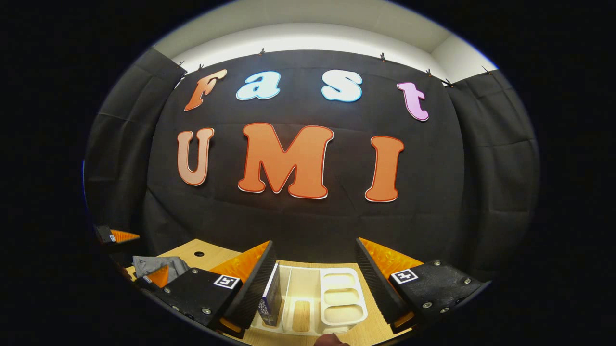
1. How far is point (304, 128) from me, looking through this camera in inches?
22.5 inches
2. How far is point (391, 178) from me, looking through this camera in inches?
22.8 inches
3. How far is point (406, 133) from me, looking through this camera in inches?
22.6 inches
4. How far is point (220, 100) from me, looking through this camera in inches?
23.3 inches
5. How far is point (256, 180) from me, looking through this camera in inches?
23.2 inches
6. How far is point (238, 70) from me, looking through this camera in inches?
23.4 inches
